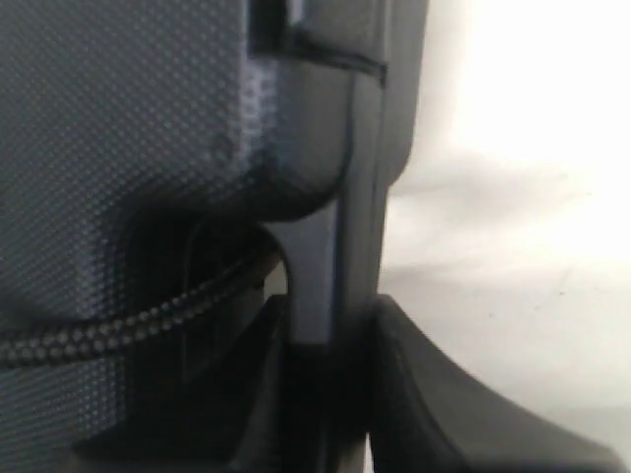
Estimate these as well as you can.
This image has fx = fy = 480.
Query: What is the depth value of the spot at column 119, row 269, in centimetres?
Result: Approximately 8.4 centimetres.
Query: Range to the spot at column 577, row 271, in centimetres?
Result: Somewhere near 13.8 centimetres.
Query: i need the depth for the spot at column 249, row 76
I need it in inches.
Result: The spot at column 249, row 76 sits about 2.8 inches away.
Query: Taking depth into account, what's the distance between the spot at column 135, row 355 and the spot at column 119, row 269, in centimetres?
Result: About 1.6 centimetres, straight-line.
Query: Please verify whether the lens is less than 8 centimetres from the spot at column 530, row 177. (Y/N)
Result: N
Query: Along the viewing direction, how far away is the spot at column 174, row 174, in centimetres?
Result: Close to 7.6 centimetres.
